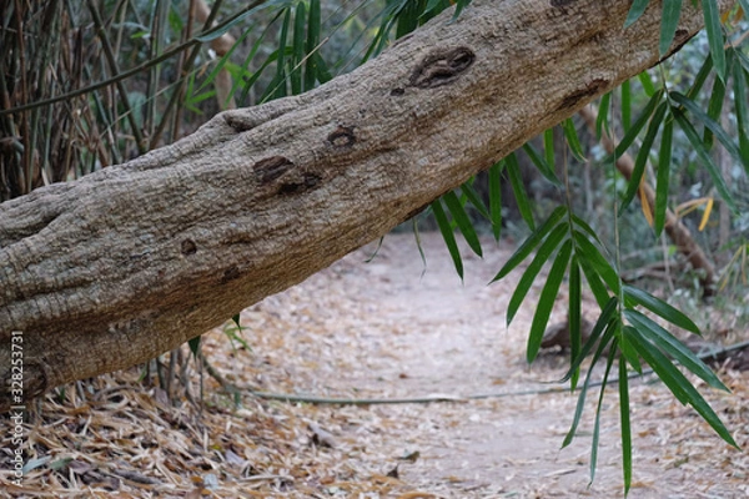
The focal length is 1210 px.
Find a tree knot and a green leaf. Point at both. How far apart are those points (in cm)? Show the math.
Tree knot: at (442, 67), depth ≈ 121.4 cm
Green leaf: at (598, 412), depth ≈ 146.8 cm
Offset across the image ≈ 43.2 cm
Depth offset = 146.8 − 121.4 = 25.4 cm
Total distance = √(offset across the image² + depth offset²) = √(43.2² + 25.4²) = 50.1 cm
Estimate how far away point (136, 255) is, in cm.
111.9
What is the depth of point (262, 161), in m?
1.162
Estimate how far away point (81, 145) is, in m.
1.847
